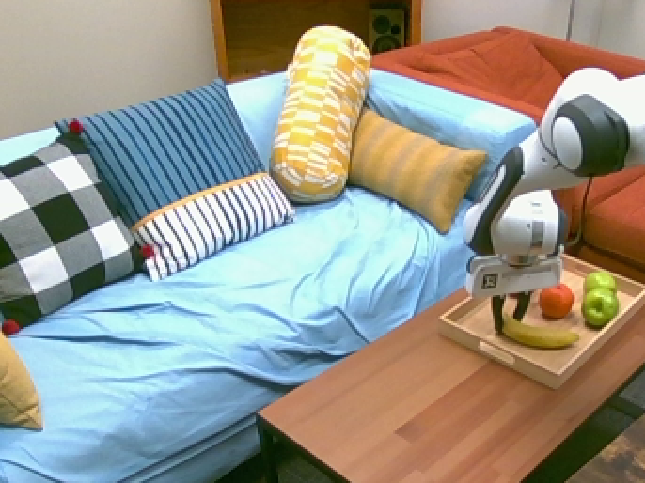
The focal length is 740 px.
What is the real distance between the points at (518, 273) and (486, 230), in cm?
22.6
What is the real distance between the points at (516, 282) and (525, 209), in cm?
21.3
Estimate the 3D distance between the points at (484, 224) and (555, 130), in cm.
22.8
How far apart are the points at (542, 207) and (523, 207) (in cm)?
3.3
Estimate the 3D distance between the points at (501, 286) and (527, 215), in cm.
21.1
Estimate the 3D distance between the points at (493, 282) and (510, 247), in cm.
17.1
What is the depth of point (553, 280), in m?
1.505
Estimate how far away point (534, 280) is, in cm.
148.9
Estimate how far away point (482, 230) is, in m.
1.274
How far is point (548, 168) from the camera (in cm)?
112.3
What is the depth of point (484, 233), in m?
1.273
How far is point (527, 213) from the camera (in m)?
1.293
